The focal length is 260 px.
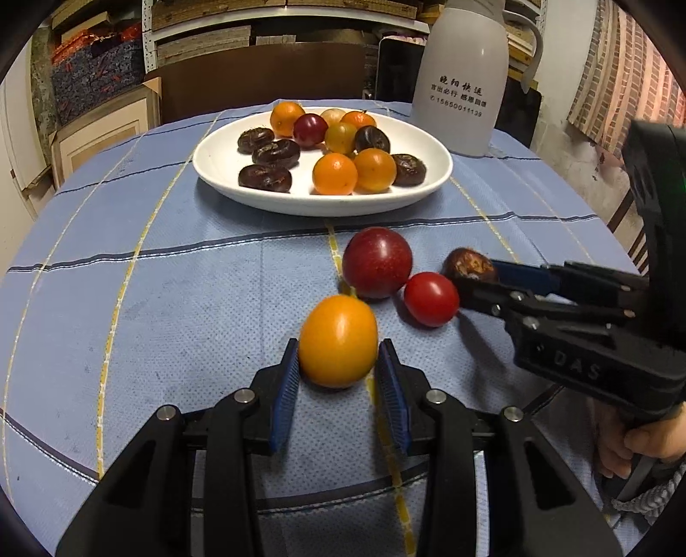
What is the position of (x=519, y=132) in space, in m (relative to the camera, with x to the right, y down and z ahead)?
(1.003, -0.835, 1.032)

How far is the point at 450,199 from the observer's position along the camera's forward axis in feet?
0.79

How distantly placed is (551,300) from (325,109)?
356 millimetres

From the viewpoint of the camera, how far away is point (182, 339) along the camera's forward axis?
12.8 cm

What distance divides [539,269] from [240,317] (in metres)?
0.19

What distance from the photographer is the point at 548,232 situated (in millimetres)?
229

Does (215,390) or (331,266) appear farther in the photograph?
(331,266)

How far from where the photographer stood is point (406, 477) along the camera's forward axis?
3.66 inches

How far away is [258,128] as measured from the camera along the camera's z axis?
0.822 feet

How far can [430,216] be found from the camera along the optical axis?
0.710 feet

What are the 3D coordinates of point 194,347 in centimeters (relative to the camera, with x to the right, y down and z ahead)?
(-7.9, 3.6, 12.6)

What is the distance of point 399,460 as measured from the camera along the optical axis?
0.10 metres

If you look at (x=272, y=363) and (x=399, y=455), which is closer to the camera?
(x=399, y=455)

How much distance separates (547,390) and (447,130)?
1.148 ft

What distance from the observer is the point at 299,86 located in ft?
2.69

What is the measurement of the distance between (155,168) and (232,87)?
31.17 inches

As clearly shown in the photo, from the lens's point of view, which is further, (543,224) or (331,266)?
(543,224)
